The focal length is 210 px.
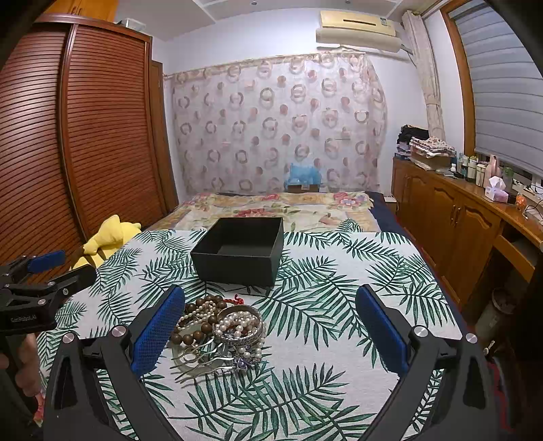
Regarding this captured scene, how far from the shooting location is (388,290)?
0.875 feet

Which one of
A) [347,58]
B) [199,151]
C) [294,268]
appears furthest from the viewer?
[199,151]

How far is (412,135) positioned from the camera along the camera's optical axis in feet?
4.93

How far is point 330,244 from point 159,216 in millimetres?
1327

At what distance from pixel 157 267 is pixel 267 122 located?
196.0 cm

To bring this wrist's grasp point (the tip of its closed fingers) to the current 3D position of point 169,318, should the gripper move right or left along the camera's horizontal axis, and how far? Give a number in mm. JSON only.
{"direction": "left", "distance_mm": 51}

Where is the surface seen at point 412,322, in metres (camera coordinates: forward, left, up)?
(0.207, -0.186, -0.122)

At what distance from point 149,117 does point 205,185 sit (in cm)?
122.4

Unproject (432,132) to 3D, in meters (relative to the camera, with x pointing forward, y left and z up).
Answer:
(1.353, -1.517, 0.905)

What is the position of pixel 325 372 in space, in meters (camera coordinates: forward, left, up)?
(0.177, -0.058, -0.151)

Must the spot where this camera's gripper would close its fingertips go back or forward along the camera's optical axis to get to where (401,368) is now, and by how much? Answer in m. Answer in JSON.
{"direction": "back", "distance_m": 0.078}

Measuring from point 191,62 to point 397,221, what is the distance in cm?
254.5

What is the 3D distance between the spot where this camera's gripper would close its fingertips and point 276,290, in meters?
0.18

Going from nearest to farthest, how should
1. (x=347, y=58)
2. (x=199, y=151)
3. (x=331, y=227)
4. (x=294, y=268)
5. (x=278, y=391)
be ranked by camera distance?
(x=278, y=391) < (x=294, y=268) < (x=331, y=227) < (x=347, y=58) < (x=199, y=151)

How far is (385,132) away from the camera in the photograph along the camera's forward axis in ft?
5.82

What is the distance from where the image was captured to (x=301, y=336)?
22.4cm

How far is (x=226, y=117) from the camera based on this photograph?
76.67 inches

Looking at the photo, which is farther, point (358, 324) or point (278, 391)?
point (358, 324)

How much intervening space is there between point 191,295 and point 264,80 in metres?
2.16

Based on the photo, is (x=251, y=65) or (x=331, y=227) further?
(x=251, y=65)

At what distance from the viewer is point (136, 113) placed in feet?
3.27

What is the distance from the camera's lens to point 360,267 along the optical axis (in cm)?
32.4

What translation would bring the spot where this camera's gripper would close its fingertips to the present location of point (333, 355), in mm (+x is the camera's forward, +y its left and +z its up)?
(65, -68, -103)

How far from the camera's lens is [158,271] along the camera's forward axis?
1.167ft

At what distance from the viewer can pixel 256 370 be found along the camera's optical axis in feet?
0.61

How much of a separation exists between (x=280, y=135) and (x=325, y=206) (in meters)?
1.08
